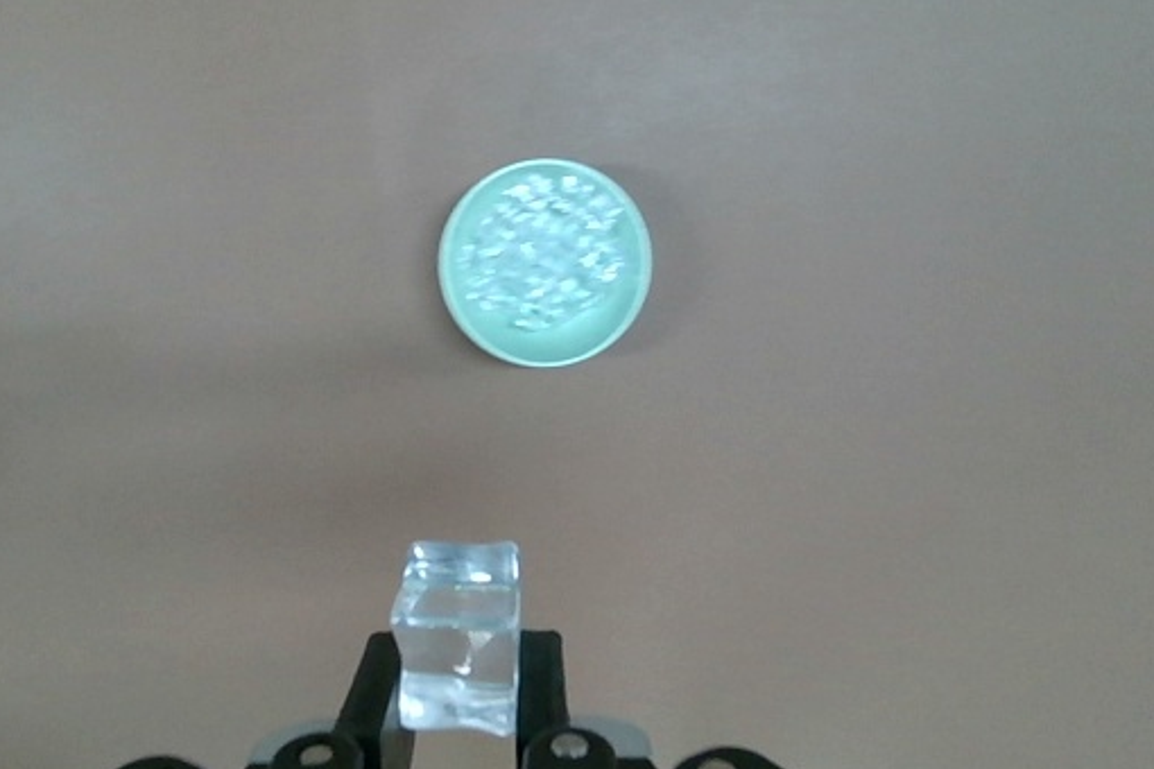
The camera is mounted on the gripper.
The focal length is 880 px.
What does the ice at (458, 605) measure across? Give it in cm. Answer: Around 2.1 cm across.
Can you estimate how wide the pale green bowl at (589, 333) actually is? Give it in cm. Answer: 13.8 cm or so.
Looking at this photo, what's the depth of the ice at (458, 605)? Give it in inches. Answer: Its depth is about 6.4 in.
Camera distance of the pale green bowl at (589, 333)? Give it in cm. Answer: The camera is 59.2 cm from the pale green bowl at (589, 333).
